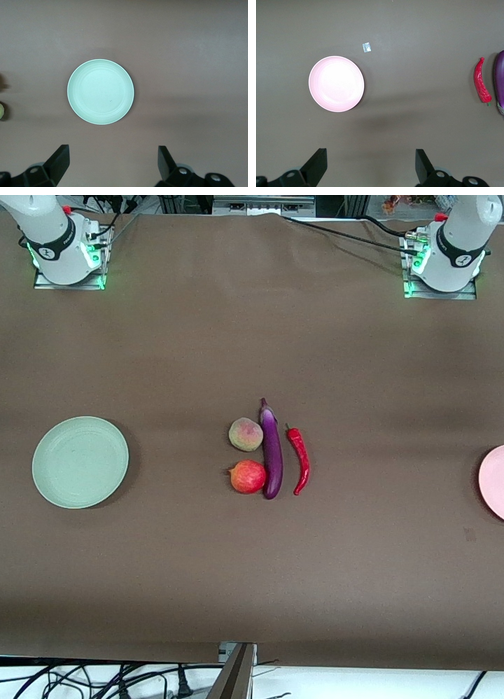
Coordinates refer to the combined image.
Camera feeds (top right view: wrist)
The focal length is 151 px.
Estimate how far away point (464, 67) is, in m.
0.53
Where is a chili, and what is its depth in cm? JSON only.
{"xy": [481, 80], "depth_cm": 51.9}
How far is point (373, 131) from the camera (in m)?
0.58
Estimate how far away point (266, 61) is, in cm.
54.6
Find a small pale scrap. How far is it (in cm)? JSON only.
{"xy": [366, 47], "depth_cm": 52.8}
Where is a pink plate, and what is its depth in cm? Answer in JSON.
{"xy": [336, 84], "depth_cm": 55.0}
